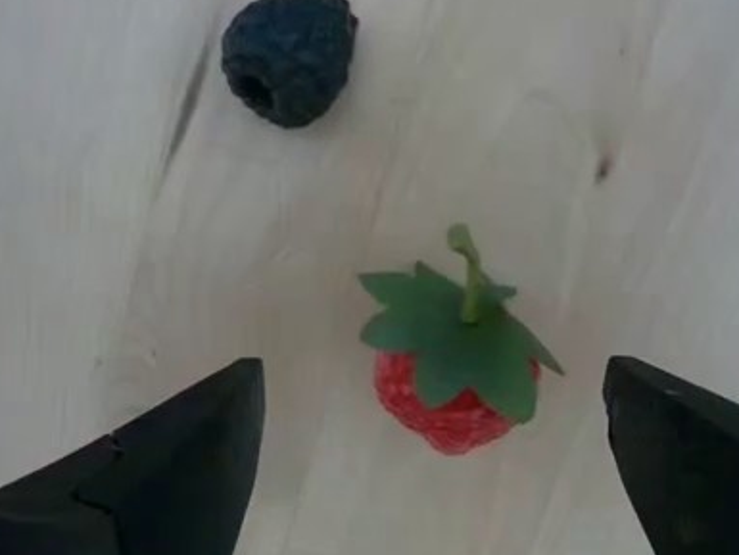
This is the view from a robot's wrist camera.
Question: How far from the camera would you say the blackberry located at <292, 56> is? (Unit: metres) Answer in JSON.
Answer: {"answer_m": 0.114}

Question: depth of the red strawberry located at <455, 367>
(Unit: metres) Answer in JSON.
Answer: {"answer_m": 0.114}

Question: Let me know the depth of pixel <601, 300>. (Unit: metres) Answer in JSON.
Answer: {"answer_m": 0.145}

